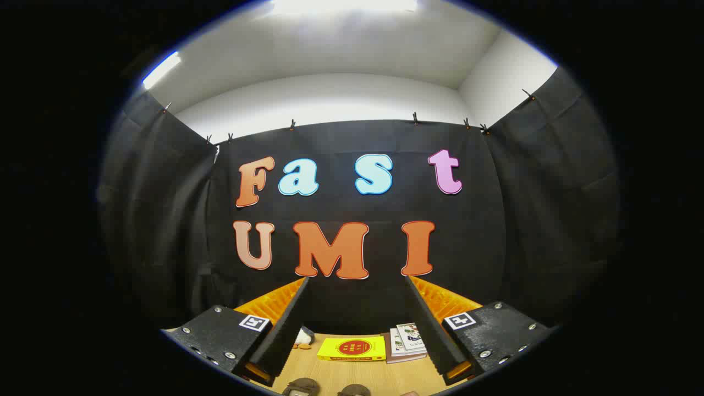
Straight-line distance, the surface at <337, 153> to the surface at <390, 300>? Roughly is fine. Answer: 966 millimeters
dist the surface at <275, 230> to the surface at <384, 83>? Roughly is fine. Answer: 2247 millimeters
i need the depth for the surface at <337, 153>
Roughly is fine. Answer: 998 millimeters
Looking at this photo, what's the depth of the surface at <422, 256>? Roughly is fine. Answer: 834 millimeters
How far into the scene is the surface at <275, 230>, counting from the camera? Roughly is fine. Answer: 927 millimeters
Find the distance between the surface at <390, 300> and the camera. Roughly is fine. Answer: 786 millimeters
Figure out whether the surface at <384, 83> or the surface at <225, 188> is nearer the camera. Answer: the surface at <225, 188>
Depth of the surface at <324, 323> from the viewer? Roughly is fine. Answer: 767 millimeters
